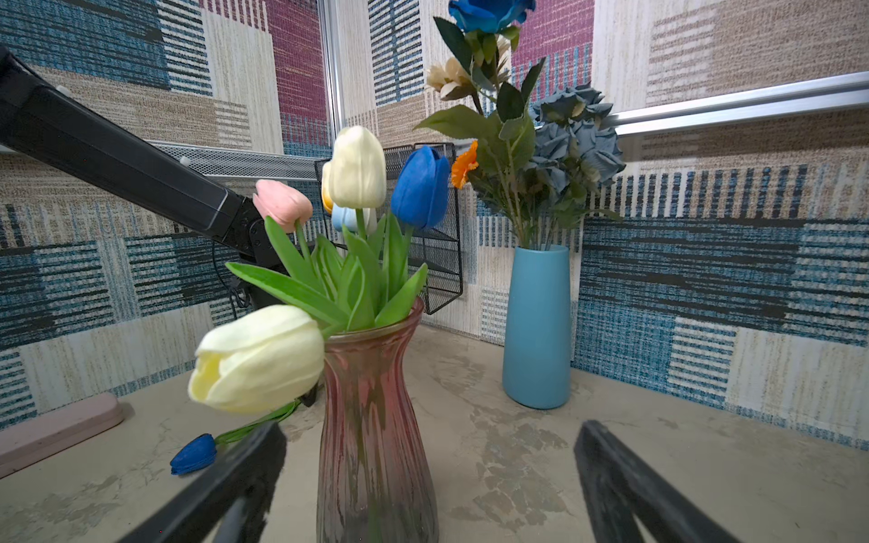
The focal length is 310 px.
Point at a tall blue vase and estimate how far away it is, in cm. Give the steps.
Position in the image: (538, 306)
Endpoints: (535, 408), (538, 250)
Size in pixels = sqrt((538 - 535)**2 + (408 - 250)**2) = 158 px
Physical size ~ 21.1 cm
Distance = focal length * physical size / size in pixels = 310 * 21.1 / 158 = 41.4 cm
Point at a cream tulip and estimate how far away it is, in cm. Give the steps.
Position in the image: (258, 355)
Endpoints: (236, 320), (273, 408)
Size in pixels = sqrt((273 - 236)**2 + (408 - 320)**2) = 95 px
Physical size ~ 3.2 cm
Distance = focal length * physical size / size in pixels = 310 * 3.2 / 95 = 10.4 cm
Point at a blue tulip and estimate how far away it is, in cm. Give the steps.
Position in the image: (421, 197)
Endpoints: (398, 179), (448, 196)
Size in pixels = sqrt((448 - 398)**2 + (196 - 179)**2) = 53 px
Physical size ~ 3.0 cm
Distance = focal length * physical size / size in pixels = 310 * 3.0 / 53 = 17.5 cm
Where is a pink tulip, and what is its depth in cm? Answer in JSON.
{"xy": [279, 202], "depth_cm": 22.4}
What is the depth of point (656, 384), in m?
0.509
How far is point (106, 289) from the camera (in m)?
0.548
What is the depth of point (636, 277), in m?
0.505
